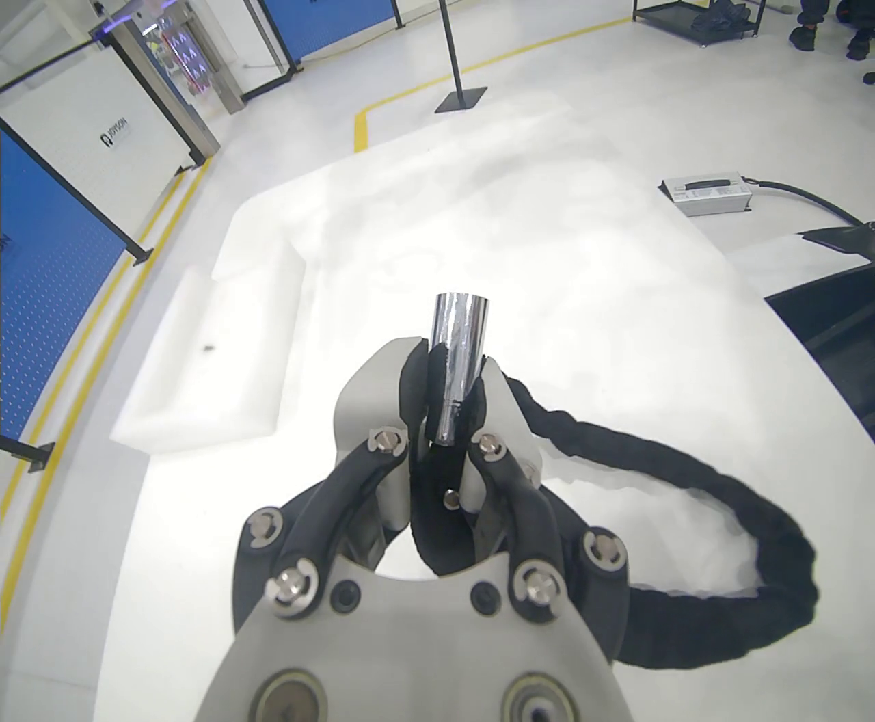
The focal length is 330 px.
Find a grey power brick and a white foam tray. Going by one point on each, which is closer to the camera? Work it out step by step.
Grey power brick: at (707, 196), depth ≈ 101.3 cm
White foam tray: at (204, 362), depth ≈ 37.7 cm
Comparison: 37.7 < 101.3
Closer: white foam tray
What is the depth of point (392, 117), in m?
2.25
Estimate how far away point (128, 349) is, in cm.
167.8
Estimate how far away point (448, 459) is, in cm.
10.9
